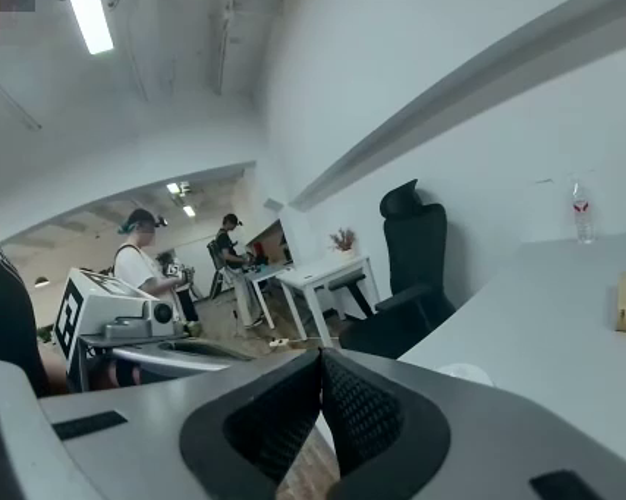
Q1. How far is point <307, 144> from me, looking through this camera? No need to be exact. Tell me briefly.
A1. Its depth is about 1.7 meters.

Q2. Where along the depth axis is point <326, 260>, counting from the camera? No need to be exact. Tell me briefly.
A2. Point <326, 260> sits about 2.1 meters away.

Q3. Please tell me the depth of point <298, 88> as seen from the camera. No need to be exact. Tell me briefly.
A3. That's 1.6 meters.

